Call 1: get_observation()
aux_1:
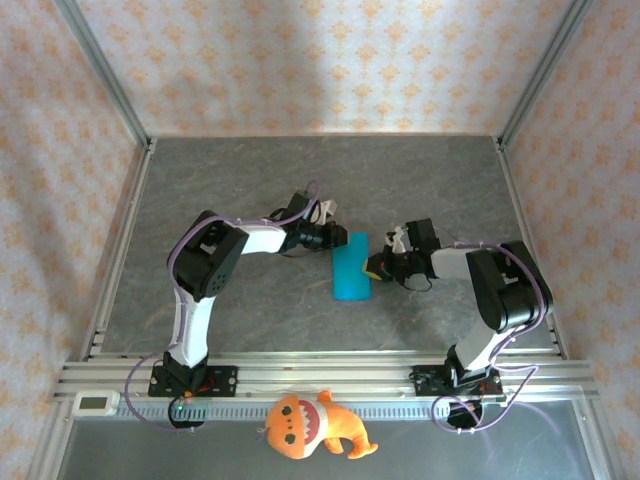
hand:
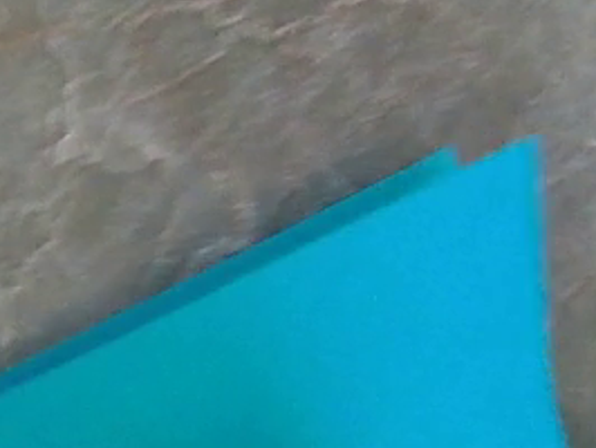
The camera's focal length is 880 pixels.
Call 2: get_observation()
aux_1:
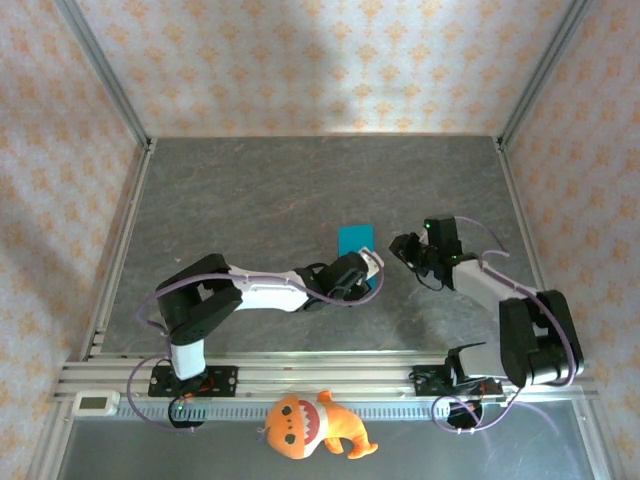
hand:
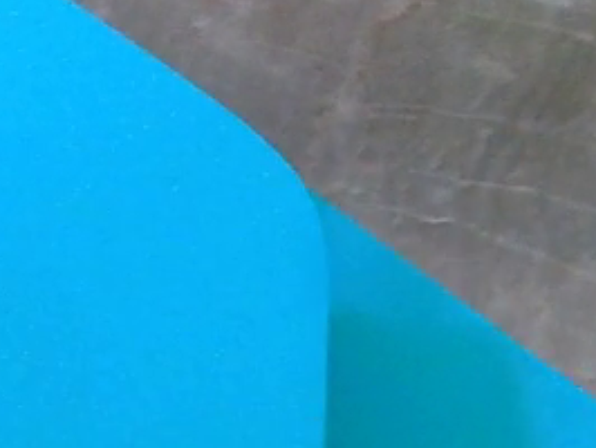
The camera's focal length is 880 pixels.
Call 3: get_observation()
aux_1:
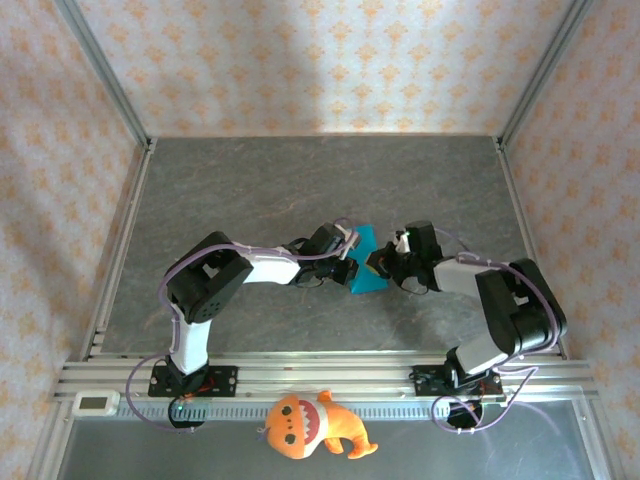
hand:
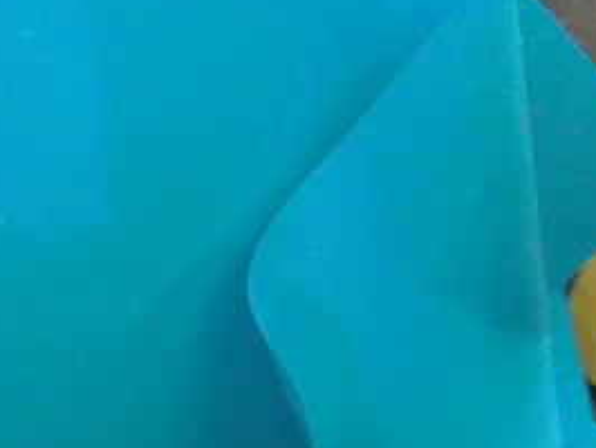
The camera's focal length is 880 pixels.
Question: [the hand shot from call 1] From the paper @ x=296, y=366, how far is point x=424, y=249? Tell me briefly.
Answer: Close to 2.8 cm.

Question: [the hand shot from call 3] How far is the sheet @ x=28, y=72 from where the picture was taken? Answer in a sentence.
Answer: It's roughly 9.1 cm from the lens.

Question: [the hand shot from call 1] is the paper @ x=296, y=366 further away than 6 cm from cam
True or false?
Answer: true

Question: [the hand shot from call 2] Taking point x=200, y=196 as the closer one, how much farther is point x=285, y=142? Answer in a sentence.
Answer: I'd say 2.1 cm.

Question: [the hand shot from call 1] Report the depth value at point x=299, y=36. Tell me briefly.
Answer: Maybe 11.4 cm.

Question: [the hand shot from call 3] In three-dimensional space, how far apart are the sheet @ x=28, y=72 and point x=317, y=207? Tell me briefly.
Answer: 3.4 cm

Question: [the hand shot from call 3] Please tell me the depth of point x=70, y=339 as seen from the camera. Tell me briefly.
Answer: Maybe 8.9 cm.

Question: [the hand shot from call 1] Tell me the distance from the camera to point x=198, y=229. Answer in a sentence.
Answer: It's roughly 10.3 cm from the lens.

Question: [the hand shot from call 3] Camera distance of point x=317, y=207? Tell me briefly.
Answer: Looks like 10.1 cm.

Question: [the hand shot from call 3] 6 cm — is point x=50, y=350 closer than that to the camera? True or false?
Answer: false

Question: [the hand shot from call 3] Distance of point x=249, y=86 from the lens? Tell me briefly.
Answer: Around 10.0 cm.

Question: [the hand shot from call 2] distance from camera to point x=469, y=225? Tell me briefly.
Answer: Depth: 14.2 cm.

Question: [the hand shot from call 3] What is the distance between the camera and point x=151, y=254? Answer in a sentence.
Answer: I'd estimate 9.3 cm.

